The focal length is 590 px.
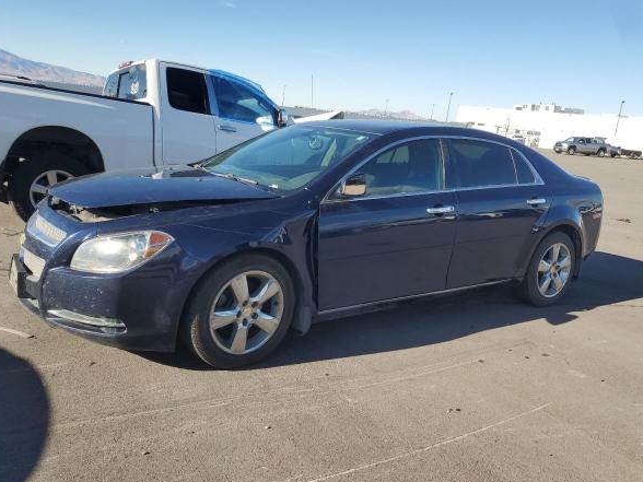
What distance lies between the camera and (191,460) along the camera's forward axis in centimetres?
278

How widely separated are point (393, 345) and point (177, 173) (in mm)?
2064

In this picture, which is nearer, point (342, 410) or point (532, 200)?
point (342, 410)

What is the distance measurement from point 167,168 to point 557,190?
3543mm

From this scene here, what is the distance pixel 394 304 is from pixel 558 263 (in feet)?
6.96

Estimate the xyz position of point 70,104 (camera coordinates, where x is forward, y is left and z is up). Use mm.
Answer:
(6420, 2727, 1485)

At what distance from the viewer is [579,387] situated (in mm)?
3977

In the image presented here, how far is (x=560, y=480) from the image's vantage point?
288 cm

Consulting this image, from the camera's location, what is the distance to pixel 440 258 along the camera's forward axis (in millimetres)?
4634

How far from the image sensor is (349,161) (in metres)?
4.20

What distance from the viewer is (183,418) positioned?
10.3 feet

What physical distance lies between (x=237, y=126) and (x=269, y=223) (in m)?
4.51

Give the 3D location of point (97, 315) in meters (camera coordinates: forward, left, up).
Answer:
(3.33, 1.26, -0.42)

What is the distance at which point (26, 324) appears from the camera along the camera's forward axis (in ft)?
13.5

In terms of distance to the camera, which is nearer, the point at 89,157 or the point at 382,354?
the point at 382,354

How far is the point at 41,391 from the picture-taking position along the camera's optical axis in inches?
128

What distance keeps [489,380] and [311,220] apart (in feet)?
5.26

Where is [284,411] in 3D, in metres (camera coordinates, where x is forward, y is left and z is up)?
(3.30, 0.21, -0.95)

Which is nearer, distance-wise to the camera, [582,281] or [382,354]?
[382,354]

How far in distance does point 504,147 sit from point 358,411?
3033 mm

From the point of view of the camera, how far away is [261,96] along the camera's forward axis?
8297mm

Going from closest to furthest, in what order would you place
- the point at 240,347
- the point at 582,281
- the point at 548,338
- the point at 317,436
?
the point at 317,436 < the point at 240,347 < the point at 548,338 < the point at 582,281

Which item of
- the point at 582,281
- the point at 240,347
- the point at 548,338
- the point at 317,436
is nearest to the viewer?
the point at 317,436
